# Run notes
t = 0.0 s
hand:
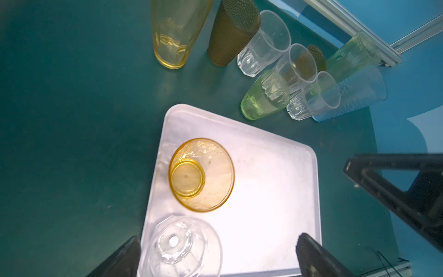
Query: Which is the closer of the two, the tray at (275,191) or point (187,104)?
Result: point (187,104)
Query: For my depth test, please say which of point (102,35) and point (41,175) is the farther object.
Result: point (102,35)
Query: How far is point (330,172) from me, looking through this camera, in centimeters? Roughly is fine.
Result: 43cm
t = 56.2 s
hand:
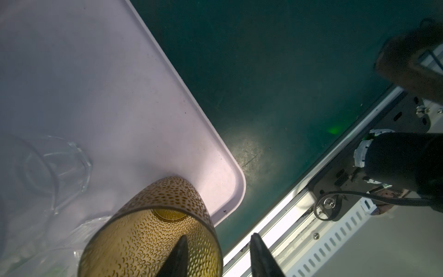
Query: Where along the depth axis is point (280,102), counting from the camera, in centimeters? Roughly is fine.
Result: 19cm
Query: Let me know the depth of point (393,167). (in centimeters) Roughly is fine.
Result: 18cm
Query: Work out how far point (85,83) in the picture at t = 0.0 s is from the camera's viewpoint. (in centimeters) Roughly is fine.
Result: 23cm
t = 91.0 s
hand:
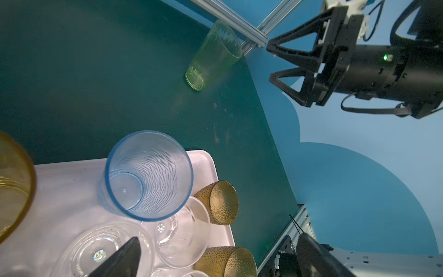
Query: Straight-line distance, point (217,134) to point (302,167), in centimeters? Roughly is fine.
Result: 43cm
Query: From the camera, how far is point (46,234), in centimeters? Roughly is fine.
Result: 18cm
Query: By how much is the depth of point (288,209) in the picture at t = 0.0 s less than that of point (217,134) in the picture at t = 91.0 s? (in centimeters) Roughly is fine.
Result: 8cm
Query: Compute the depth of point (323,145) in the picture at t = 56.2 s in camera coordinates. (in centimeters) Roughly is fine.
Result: 21cm
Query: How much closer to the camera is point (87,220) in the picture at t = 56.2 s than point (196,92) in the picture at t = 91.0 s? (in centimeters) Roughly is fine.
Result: 25cm
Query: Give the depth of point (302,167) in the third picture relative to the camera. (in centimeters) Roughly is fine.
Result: 64cm
